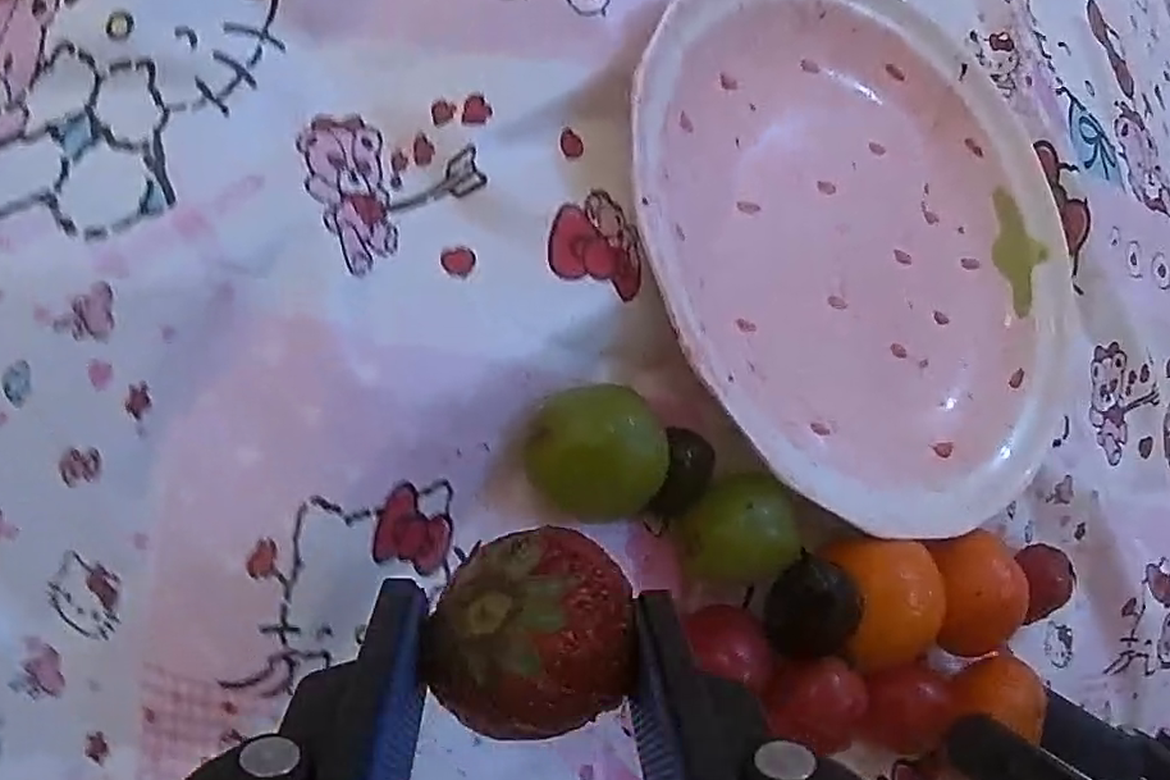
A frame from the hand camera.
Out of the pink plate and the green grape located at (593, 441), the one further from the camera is the pink plate.
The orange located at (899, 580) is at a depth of 8 inches.
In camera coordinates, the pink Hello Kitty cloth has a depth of 6 inches.
